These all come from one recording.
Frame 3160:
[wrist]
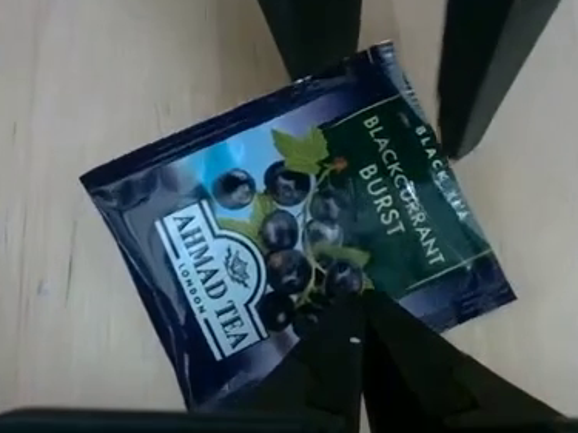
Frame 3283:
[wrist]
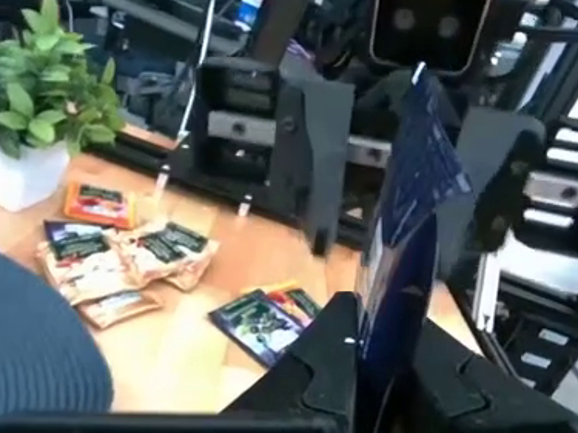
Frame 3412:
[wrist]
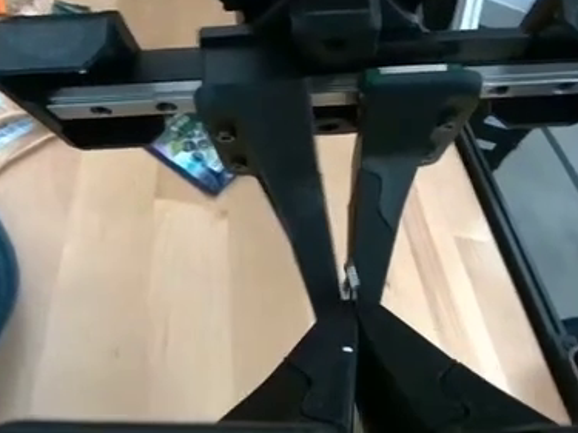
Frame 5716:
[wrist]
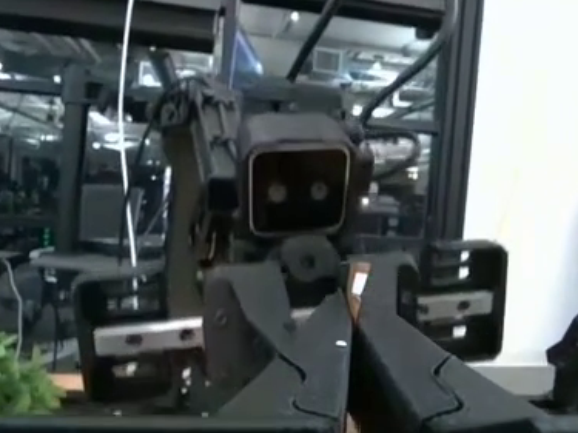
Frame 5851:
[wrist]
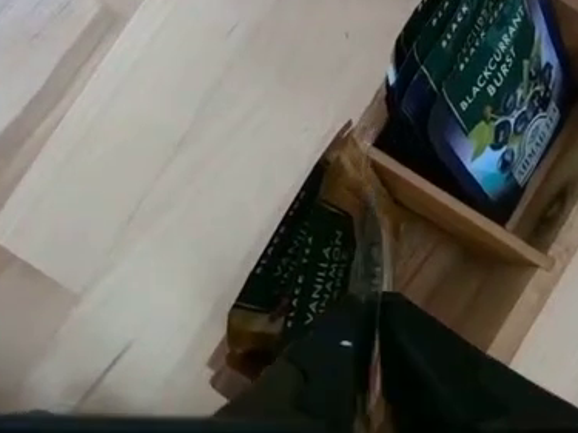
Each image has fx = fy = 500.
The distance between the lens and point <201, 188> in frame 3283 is 64.3 cm.
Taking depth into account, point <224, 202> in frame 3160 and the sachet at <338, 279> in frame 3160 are 3.2 cm apart.
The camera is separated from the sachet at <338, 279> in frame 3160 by 11.4 cm.
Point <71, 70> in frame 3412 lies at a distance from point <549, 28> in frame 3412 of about 12.8 cm.
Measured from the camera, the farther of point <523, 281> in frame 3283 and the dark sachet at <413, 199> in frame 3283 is point <523, 281> in frame 3283.
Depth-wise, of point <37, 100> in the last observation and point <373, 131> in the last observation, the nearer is point <373, 131> in the last observation.
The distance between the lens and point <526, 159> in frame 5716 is 289.5 cm.
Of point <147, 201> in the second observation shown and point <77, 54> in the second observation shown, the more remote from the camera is point <147, 201> in the second observation shown.
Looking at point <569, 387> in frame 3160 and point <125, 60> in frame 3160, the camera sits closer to point <569, 387> in frame 3160.
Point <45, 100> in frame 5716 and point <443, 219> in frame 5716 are 291.5 cm apart.
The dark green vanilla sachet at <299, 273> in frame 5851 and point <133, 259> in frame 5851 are 10.4 cm apart.
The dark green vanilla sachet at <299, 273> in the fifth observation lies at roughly 12.6 cm from the camera.
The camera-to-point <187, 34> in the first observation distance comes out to 13.2 cm.
